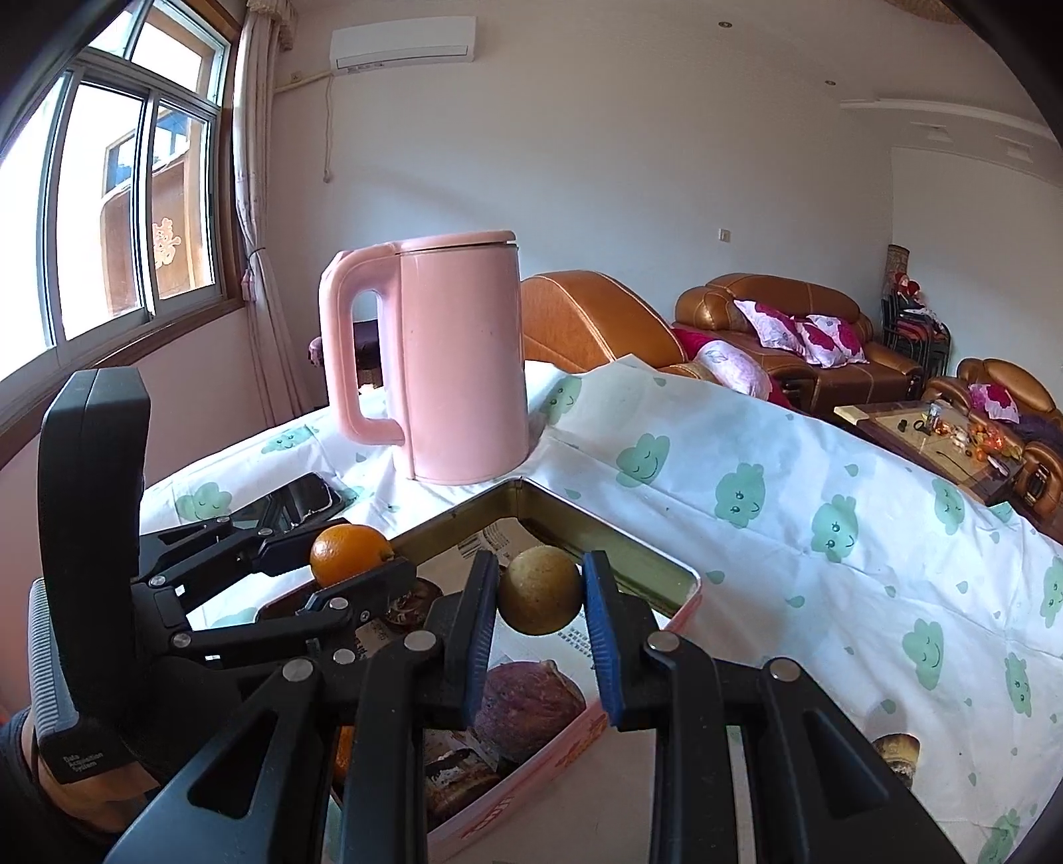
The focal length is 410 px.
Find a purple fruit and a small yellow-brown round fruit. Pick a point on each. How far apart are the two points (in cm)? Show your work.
Purple fruit: pixel (529, 700), depth ≈ 13.8 cm
Small yellow-brown round fruit: pixel (540, 586), depth ≈ 10.6 cm
Offset in the image plane ≈ 5.9 cm
Depth offset = 13.8 - 10.6 = 3.2 cm
Straight-line distance = √(offset in the image plane² + depth offset²) = √(5.9² + 3.2²) = 6.7 cm
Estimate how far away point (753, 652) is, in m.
0.195
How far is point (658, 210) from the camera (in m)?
2.156
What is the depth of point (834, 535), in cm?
26.3
